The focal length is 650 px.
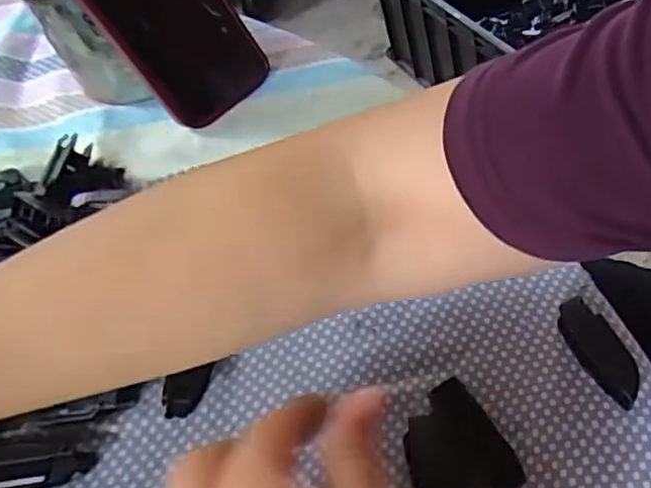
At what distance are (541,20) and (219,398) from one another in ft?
4.390

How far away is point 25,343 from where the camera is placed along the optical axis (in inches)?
9.74

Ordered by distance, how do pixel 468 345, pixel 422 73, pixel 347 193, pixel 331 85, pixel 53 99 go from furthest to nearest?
1. pixel 422 73
2. pixel 53 99
3. pixel 331 85
4. pixel 468 345
5. pixel 347 193

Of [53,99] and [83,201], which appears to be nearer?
[83,201]

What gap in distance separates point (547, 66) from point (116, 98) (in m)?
0.363

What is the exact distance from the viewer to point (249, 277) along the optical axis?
249mm

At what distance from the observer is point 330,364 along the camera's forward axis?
0.329 metres

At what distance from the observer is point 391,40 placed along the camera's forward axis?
178.4 centimetres

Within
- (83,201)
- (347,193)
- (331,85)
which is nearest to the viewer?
(347,193)

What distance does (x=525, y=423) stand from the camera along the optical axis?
0.934ft

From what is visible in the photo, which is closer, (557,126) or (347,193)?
(557,126)

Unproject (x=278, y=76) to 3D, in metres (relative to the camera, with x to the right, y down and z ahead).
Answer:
(-0.029, -0.118, 0.473)

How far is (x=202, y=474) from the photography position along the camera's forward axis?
231 mm

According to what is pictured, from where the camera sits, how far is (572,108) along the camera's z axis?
0.191 m

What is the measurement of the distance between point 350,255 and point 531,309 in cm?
11.7

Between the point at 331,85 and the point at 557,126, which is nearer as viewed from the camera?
the point at 557,126

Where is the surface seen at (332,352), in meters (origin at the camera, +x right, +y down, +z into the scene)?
(0.006, 0.053, 0.332)

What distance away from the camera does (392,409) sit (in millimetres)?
306

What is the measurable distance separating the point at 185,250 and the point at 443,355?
135 millimetres

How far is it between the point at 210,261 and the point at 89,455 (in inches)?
5.58

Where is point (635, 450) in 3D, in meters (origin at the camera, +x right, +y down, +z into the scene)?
(0.132, 0.090, 0.262)

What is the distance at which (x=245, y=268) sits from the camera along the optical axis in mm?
248
